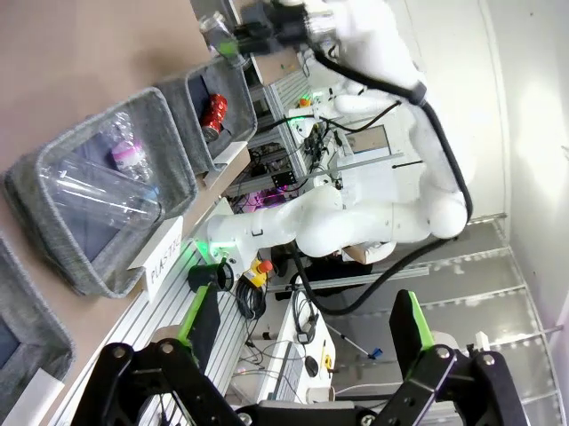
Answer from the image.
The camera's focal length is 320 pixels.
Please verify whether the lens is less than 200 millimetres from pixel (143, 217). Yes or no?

no

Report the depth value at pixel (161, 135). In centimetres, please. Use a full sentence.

Pixel (161, 135) appears at a camera distance of 53.0 centimetres.

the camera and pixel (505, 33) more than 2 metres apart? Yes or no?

yes

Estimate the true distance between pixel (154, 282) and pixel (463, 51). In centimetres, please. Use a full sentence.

distance from pixel (154, 282) to pixel (463, 51) is roughly 373.3 centimetres

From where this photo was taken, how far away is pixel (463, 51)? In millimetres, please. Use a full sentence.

Seen from the camera, pixel (463, 51) lies at a depth of 2821 millimetres.

